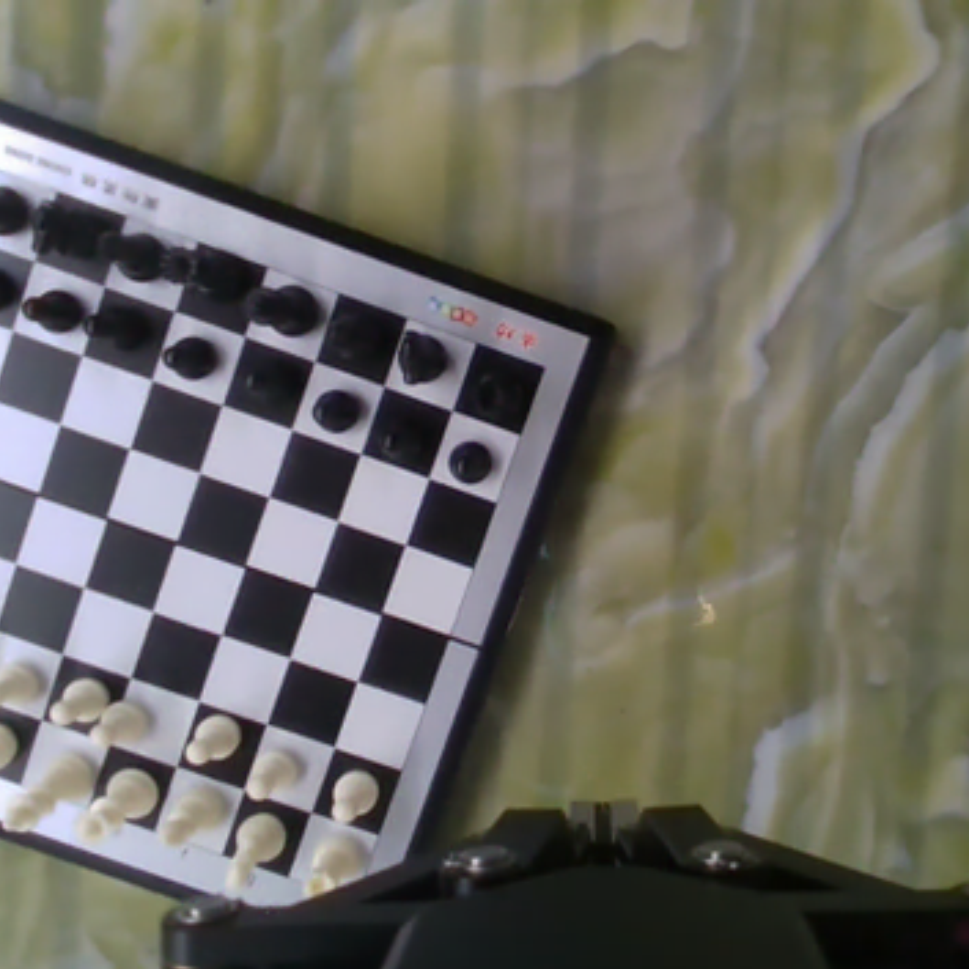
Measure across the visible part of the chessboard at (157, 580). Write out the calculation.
Real size ≈ 21.4 cm
Edge pixels: (61, 855), (288, 211)
Size in the image = sqrt((288 - 61)^2 + (855 - 211)^2) = 683 px
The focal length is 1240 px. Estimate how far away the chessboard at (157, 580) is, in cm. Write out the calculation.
Distance from the camera = focal length * real size / size in the image = 1240 * 21.4 / 683 = 38.9 cm
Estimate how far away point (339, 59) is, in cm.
38.7
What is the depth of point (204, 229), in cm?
37.7
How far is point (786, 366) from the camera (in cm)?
39.5
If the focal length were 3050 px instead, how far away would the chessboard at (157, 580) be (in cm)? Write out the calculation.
Distance from the camera = focal length * real size / size in the image = 3050 * 21.4 / 683 = 95.6 cm
